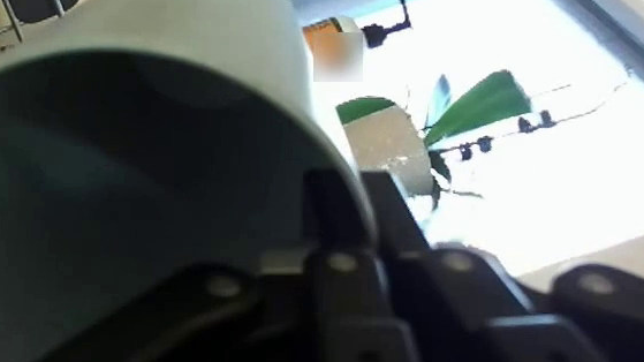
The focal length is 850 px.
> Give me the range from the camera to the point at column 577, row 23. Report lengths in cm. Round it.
110
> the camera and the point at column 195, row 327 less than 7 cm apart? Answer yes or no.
no
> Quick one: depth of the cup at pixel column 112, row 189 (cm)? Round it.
22
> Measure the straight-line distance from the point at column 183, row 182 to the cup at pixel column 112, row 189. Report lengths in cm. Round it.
2
